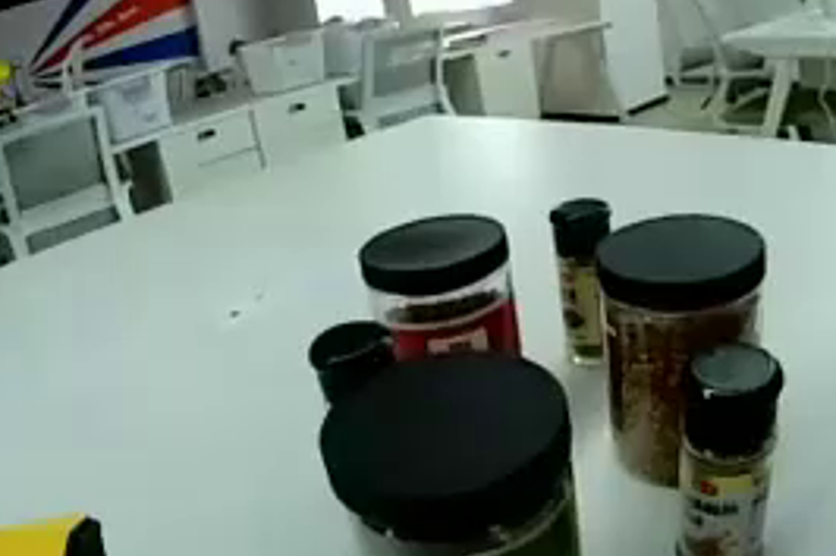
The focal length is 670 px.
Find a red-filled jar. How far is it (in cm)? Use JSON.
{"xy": [438, 274], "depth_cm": 33.8}
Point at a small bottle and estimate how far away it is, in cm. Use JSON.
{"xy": [733, 378], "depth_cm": 22.4}
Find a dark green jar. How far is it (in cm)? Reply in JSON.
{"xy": [444, 450], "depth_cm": 19.6}
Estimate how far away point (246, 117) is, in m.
2.50
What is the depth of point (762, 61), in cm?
258.4
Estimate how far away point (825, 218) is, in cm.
60.0
